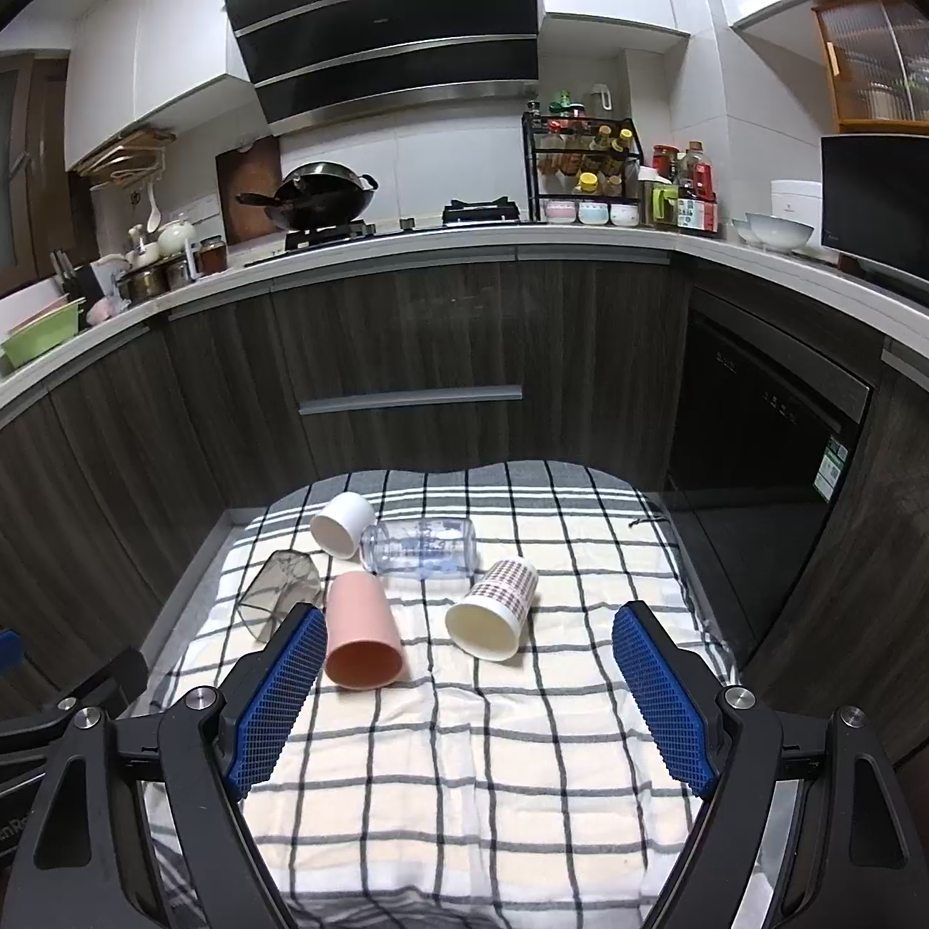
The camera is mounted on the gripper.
nearest pick (the pink cup seen at <359, 629>, the bottle): The pink cup
nearest pick (the white cup seen at <343, 524>, the paper cup seen at <492, 619>): The paper cup
the paper cup seen at <492, 619> est. width: 6.3 centimetres
